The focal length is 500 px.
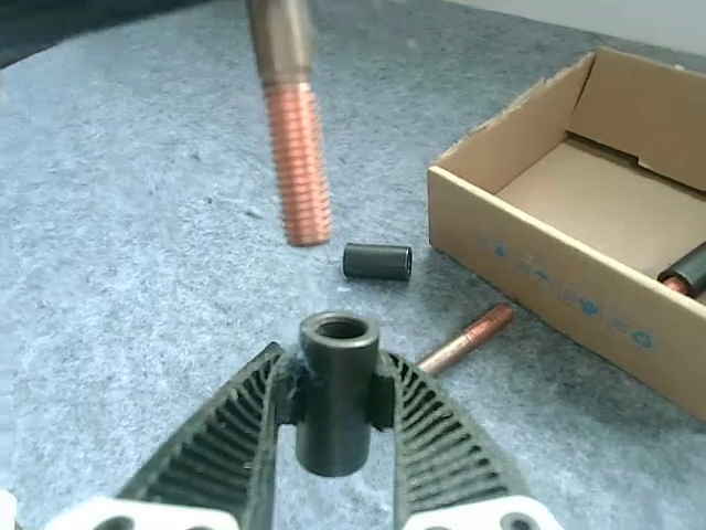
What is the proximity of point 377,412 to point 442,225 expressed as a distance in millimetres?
152

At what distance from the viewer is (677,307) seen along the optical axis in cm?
17.3

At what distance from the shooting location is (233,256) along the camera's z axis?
288 mm

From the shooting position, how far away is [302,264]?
277mm

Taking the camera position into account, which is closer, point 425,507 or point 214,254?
point 425,507

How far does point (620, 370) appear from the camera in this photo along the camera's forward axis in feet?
0.70

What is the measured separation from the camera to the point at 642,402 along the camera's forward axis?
0.20 meters

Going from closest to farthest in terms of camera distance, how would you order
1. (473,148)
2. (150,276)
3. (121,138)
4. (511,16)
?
(473,148)
(150,276)
(121,138)
(511,16)

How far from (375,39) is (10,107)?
34.0 centimetres

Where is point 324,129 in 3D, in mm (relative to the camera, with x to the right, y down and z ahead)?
(-30, -101, 370)

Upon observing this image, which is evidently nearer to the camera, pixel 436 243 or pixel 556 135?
pixel 436 243

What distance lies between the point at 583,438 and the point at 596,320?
0.05 meters

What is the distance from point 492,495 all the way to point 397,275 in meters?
0.18

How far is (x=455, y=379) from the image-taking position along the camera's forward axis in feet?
0.72

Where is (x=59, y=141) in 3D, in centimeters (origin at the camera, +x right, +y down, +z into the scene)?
(-24.6, -9.9, 40.0)

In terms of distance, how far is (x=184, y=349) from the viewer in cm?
24.6

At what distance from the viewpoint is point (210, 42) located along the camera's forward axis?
0.50 m

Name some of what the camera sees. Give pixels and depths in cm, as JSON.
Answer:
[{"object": "dark sleeve", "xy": [334, 403], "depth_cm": 11.3}, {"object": "spare sleeve", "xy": [378, 262], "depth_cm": 25.4}]
